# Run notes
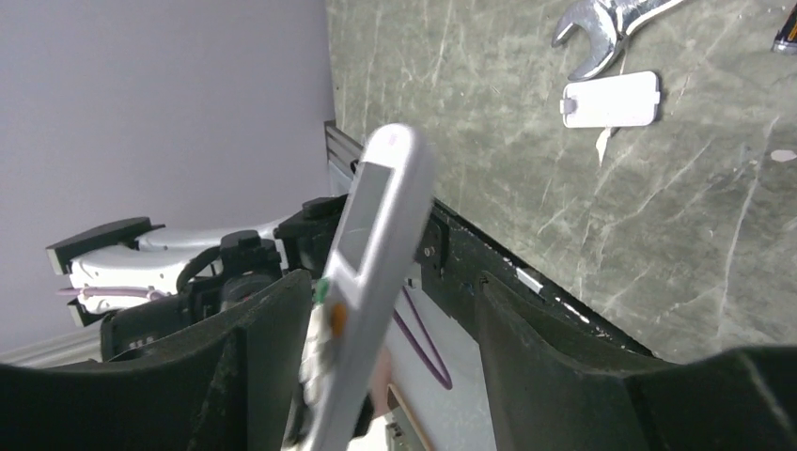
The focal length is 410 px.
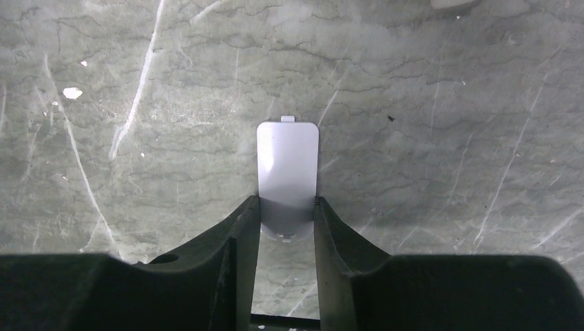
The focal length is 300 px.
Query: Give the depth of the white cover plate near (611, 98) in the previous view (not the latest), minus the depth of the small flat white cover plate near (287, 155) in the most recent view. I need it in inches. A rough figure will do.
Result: 4
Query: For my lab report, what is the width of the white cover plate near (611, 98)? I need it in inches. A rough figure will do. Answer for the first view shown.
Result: 1
